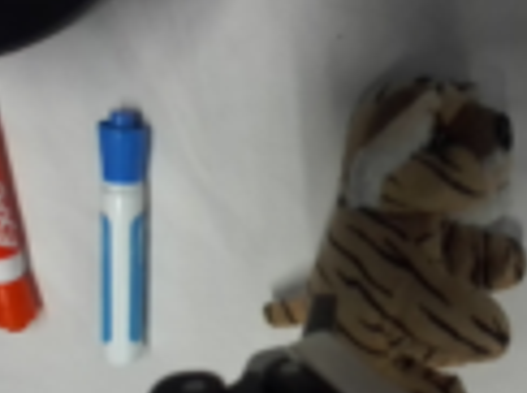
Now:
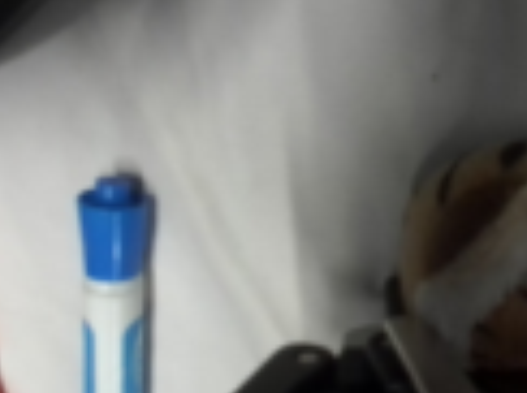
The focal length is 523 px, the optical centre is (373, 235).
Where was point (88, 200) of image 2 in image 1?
[105, 125]
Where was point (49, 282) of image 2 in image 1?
[73, 192]
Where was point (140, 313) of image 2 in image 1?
[141, 211]
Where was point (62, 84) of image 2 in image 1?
[85, 46]
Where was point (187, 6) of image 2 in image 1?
out of view
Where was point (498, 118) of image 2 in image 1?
[380, 68]
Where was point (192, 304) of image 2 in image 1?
[178, 205]
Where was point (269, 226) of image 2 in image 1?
[232, 145]
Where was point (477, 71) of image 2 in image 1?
[365, 37]
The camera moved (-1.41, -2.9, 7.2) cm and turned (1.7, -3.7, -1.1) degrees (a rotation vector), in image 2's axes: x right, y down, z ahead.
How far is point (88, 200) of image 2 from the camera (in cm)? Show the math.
Same point in image 1: (105, 125)
Lens distortion: small
Corrected for the turn = (105, 125) rotated by (-1.7, 3.7, 1.1) degrees = (150, 140)
Parallax in x = 150 − 88 = 62 px
Pixels from centre = 150 − 373 = -223 px
Depth = (focal length × move right − pixels from centre × move ahead) ÷ parallax = (523 × (-1.41) − (-223) × 7.2) ÷ 62 = (-737.43 − (-1605.6)) ÷ 62 = 868.17 ÷ 62 = 14.0 cm
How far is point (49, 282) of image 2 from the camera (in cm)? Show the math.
Same point in image 1: (73, 192)
Lens distortion: small
Corrected for the turn = (73, 192) rotated by (-1.7, 3.7, 1.1) degrees = (118, 204)
Parallax in y = 204 − 282 = -78 px
Pixels from centre = 204 − 235 = -31 px
Depth = (focal length × move down − pixels from centre × move ahead) ÷ parallax = (523 × (-2.9) − (-31) × 7.2) ÷ (-78) = (-1516.7 − (-223.2)) ÷ (-78) = -1293.5 ÷ (-78) = 16.6 cm
